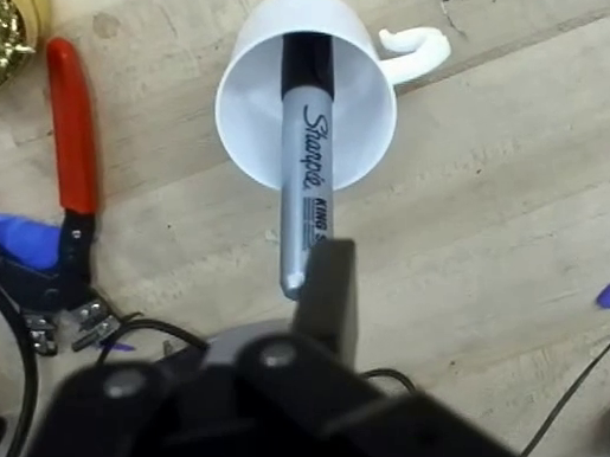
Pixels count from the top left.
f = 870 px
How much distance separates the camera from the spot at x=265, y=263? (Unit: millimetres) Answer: 483 millimetres
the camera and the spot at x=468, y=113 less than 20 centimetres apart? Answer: no
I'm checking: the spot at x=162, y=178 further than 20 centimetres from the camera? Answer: yes
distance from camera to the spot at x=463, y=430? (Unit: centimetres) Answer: 9.3 centimetres
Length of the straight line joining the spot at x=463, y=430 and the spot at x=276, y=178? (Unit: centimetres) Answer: 28.4 centimetres
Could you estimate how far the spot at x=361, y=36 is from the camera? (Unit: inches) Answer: 14.2 inches
